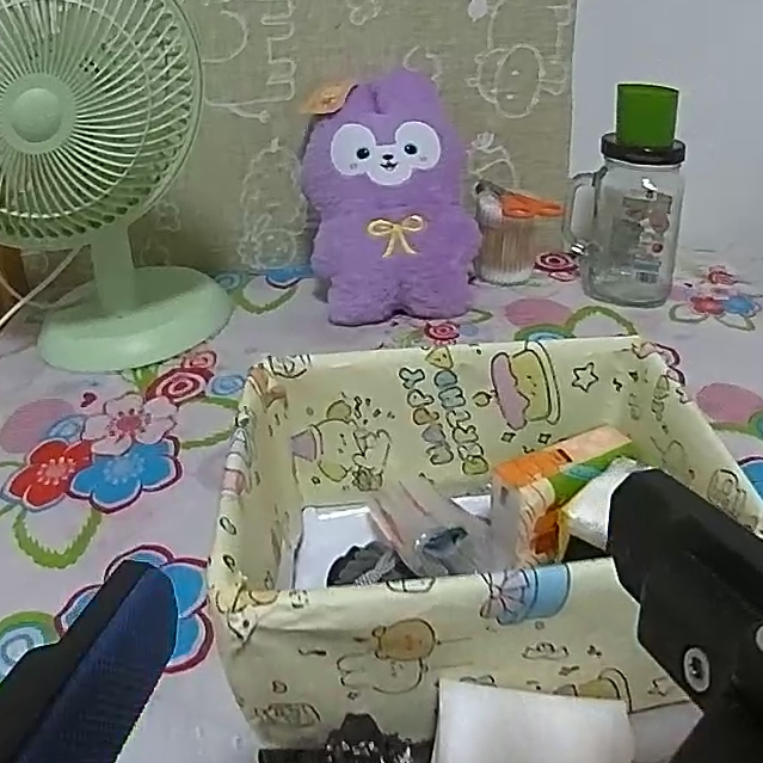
Planning a pinch grasp on the purple plush toy: how wide is it (m)? Just the number. 0.140
Which is further into the scene, the flowered tablecloth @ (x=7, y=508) or the purple plush toy? purple plush toy
how far apart the purple plush toy @ (x=389, y=203) and the flowered tablecloth
Measure in m. Just the number. 0.362
depth from camera for the green desk fan
Measure in m. Just the number. 0.394
